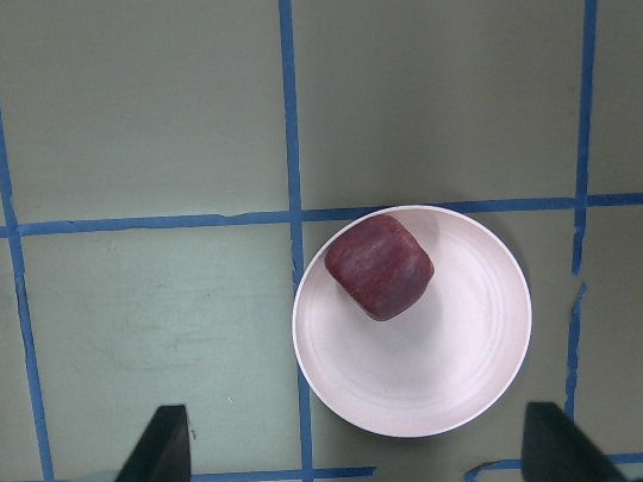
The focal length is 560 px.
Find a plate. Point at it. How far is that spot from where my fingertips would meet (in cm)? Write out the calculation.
Where the fingertips would meet: at (354, 418), depth ≈ 15.9 cm
Plate: at (422, 371), depth ≈ 49.0 cm
Ahead = object depth - fingertip depth = 49.0 - 15.9 = 33.1 cm
Right of the fingertips ≈ 8.3 cm
Down from the fingertips ≈ 3.9 cm
Straight-line distance = sqrt(ahead^2 + right^2 + down^2) = sqrt(33.1^2 + 8.3^2 + 3.9^2) = 34.3 cm
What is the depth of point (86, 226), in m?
0.467
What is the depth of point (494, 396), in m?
0.470
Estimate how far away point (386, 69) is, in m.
0.444
